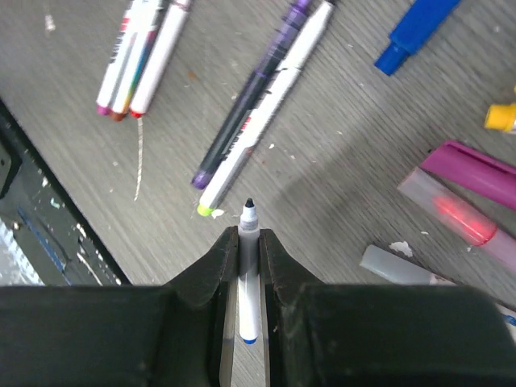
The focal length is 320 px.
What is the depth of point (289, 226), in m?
0.18
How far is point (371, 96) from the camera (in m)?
0.14
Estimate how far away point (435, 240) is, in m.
0.14
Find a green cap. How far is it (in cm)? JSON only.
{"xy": [205, 211], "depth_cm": 19.3}
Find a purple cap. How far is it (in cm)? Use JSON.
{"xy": [454, 161], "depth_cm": 12.4}
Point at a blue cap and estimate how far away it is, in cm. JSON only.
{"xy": [425, 15], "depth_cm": 11.6}
